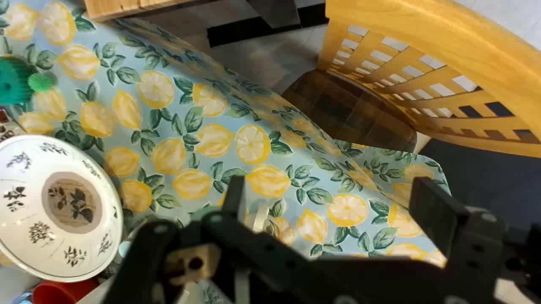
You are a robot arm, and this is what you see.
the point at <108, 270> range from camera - 0.727 m
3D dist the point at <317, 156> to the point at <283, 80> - 0.810 m
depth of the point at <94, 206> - 0.686 m
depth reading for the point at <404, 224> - 0.612 m
